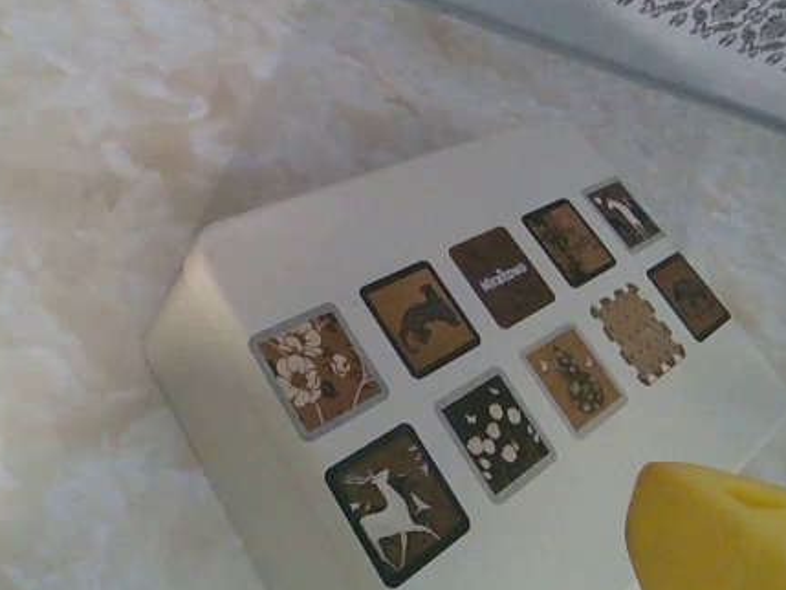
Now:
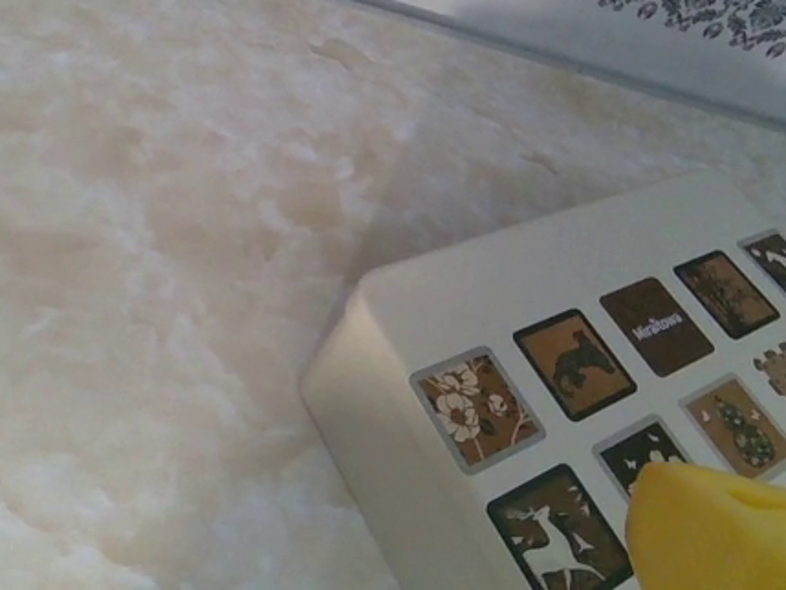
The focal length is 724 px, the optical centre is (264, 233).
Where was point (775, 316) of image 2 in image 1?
[612, 263]
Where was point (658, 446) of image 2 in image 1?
[498, 399]
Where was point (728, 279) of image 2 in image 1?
[571, 227]
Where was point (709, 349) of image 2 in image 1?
[551, 298]
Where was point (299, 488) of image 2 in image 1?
[140, 453]
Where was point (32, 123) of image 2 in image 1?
out of view
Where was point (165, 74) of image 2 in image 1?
out of view
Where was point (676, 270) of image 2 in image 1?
[524, 219]
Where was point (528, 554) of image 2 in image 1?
[365, 520]
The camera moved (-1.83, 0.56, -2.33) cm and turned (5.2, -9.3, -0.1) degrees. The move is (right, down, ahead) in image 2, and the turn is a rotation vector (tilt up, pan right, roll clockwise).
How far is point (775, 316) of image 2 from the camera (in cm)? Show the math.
In image 1: (612, 263)
Lens distortion: too large to triangulate
Estimated depth ≈ 32.1 cm
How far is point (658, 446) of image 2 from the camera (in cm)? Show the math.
In image 1: (498, 399)
Lens distortion: small
Corrected for the turn = (498, 399) rotated by (-5.2, 9.3, 0.1) degrees = (644, 485)
Shift in y = 485 - 446 = 39 px
Pixels from centre = 485 - 233 = 252 px
Depth = (focal length * move down - pixels from centre * move ahead) / shift = (724 * 0.56 - 252 * (-2.33)) / 39 = (405.44 - (-587.16)) / 39 = 992.6 / 39 = 25.5 cm
